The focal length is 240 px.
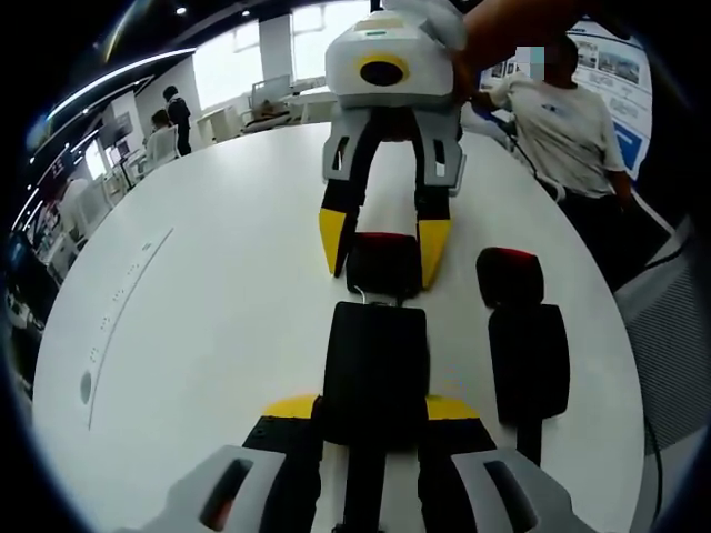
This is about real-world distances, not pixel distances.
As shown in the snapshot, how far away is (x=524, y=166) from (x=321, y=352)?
1042mm

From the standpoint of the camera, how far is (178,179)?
1.245 ft

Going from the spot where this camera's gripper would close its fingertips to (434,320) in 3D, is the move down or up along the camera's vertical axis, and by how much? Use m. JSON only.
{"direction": "up", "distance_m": 0.035}

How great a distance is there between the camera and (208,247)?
21.2 cm

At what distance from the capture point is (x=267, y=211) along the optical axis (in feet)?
0.80

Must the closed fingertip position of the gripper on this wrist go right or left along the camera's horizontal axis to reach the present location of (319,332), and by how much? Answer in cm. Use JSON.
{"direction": "left", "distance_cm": 3.5}

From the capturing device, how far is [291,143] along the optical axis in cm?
40.3

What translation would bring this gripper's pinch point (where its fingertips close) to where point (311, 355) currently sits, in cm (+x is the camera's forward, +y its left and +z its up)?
(2.7, 3.9, 1.4)

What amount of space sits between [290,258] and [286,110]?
2.49 meters

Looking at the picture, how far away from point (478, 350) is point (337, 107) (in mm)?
208

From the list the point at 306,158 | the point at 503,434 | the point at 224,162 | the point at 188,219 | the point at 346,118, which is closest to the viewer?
the point at 503,434

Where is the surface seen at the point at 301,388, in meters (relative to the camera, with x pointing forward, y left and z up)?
(0.130, 0.040, -0.061)

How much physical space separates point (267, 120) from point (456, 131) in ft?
8.27

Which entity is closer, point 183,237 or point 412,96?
point 412,96

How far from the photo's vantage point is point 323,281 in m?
0.18

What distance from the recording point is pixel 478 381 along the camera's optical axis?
129mm

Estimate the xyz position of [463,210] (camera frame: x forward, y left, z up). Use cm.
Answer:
(23.8, -10.9, 8.6)

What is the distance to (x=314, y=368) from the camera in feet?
0.45

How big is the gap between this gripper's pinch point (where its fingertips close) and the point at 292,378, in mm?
53

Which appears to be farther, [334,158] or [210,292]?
[210,292]

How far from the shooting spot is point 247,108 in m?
2.91

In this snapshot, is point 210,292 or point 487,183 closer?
point 210,292

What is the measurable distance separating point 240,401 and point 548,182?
1006mm

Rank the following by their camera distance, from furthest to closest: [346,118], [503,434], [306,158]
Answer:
[306,158], [346,118], [503,434]

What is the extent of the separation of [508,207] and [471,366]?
0.22 m

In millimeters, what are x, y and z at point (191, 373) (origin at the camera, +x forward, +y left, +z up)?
(130, 129, -64)

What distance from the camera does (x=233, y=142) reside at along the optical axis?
19.40 inches
